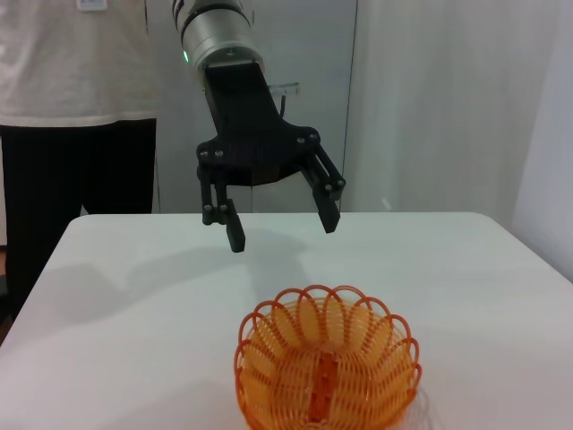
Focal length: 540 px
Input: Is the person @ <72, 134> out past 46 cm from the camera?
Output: Yes
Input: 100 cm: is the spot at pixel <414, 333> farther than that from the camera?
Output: No
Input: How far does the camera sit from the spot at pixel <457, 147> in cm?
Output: Around 98.4 cm
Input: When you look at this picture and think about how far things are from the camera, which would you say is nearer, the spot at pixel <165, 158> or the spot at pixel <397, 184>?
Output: The spot at pixel <397, 184>
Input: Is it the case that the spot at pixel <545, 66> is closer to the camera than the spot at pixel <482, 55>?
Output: Yes
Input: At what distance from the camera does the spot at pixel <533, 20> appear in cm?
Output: Around 75.9 cm
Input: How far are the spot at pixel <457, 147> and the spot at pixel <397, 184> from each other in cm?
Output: Around 30.7 cm
